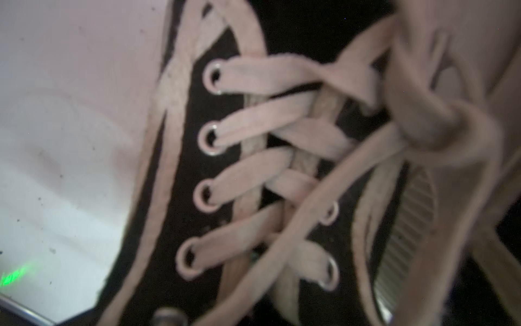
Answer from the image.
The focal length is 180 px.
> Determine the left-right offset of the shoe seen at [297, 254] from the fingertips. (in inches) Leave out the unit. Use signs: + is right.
0.5
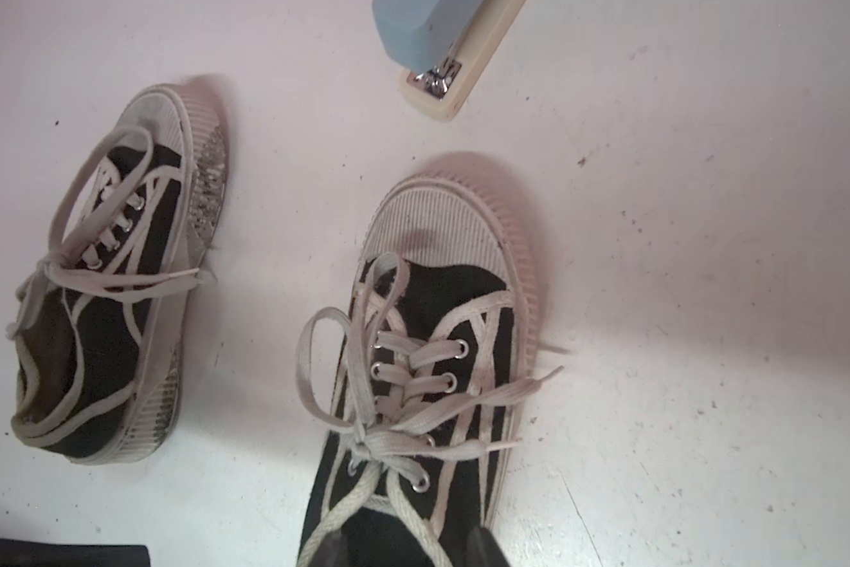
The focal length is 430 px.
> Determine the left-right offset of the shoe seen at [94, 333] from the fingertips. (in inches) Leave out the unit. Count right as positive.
-7.5
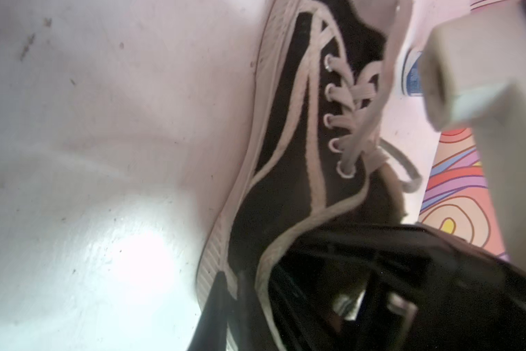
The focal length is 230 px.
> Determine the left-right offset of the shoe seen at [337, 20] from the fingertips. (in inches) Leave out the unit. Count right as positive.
2.4
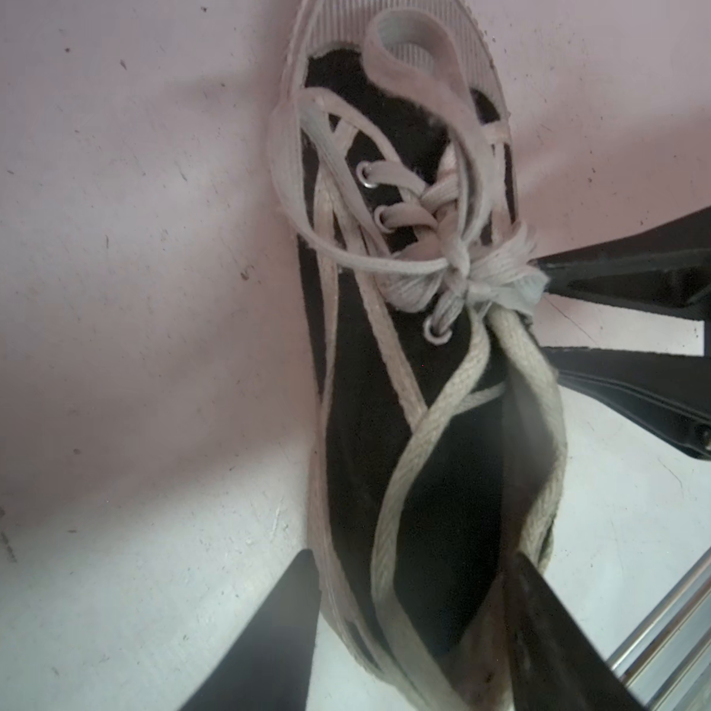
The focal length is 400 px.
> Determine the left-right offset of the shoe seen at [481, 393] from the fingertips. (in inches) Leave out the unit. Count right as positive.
0.9
